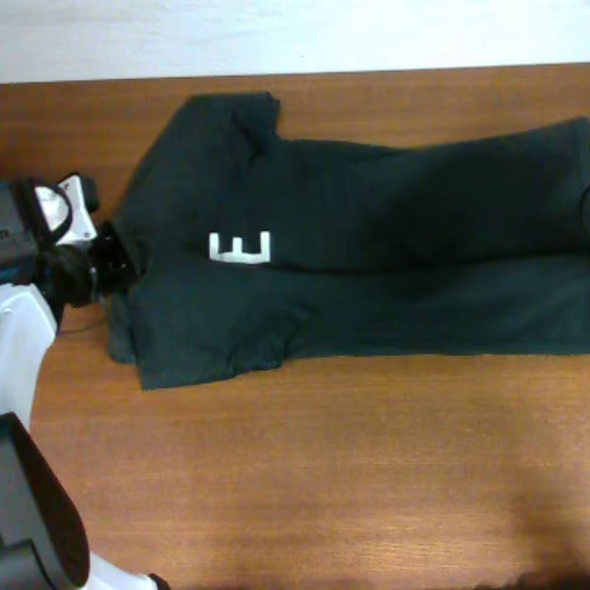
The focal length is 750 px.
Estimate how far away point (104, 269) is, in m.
0.772
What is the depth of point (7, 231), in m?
0.672
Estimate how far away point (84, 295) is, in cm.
75.9
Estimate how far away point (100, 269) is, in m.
0.767
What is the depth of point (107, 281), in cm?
78.2
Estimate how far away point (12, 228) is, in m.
0.673
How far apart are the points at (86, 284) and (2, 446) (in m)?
0.327
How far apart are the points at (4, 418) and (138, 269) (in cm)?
34.0
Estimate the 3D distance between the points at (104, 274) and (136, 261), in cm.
3.5
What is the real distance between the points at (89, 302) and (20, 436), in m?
0.370
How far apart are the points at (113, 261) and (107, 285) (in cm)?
2.7
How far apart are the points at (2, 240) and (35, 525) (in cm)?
31.8
